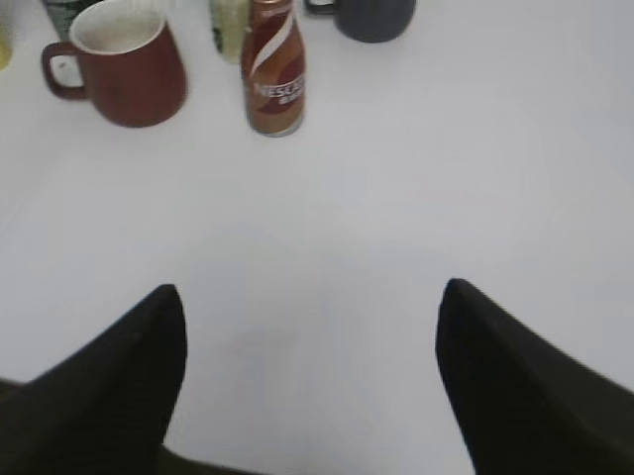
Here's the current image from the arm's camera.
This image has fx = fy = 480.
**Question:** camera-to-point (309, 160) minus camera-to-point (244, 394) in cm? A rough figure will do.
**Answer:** 11 centimetres.

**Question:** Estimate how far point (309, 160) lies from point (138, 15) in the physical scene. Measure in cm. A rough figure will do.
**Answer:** 20 centimetres.

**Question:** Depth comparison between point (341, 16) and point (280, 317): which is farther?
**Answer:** Point (341, 16).

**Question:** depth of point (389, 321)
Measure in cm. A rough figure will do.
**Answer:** 36 centimetres.

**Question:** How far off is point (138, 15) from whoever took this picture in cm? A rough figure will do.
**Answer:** 43 centimetres.

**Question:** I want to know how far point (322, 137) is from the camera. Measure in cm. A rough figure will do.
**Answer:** 46 centimetres.

